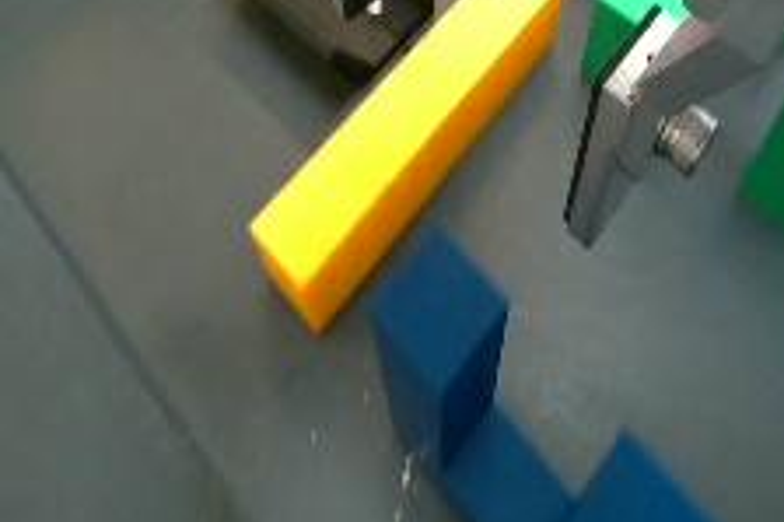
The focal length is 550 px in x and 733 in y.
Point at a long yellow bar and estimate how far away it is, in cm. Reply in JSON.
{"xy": [323, 236], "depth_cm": 24.5}
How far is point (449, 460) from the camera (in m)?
0.203
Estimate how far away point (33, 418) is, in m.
0.210
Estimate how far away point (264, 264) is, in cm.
28.2
